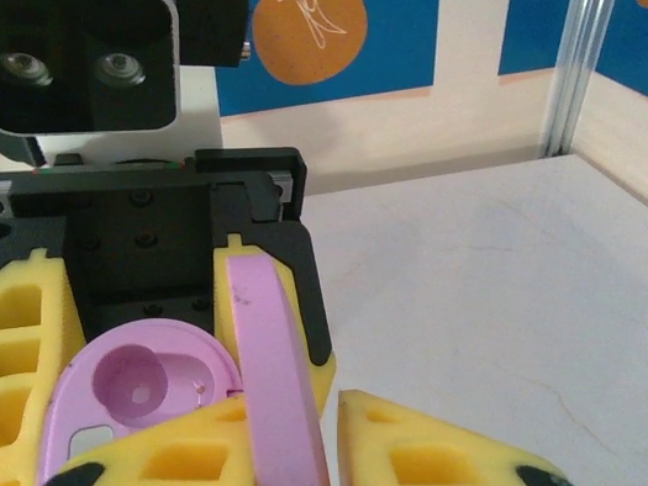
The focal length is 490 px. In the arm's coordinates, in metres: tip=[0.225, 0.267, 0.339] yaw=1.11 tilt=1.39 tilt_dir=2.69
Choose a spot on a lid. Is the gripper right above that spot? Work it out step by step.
Lid: at (273, 389)
Spot straight below the gripper: (308, 413)
Offset right in the picture ≈ -0.003 m
Offset up in the picture ≈ -0.016 m (measured in the arm's xy plane; from this camera angle, the point appears above the landing spot)
Picture right, in the arm's axes = (cos(yaw), sin(yaw)) = (cos(1.11), sin(1.11)) = (0.445, 0.896)
Picture up, in the arm's axes = (-sin(yaw), cos(yaw)) = (-0.896, 0.445)
Move = offset right × picture right + offset up × picture up = -0.003 × (0.445, 0.896) + (-0.016) × (-0.896, 0.445) = (0.013, -0.010) m
Goal = tip + move = (0.225, 0.267) + (0.013, -0.010) = (0.238, 0.257) m
Length of the move = √(0.013² + (-0.010)²) = 0.016 m
Lined up (within 0.02 m)? 0.016 < 0.02, so yes
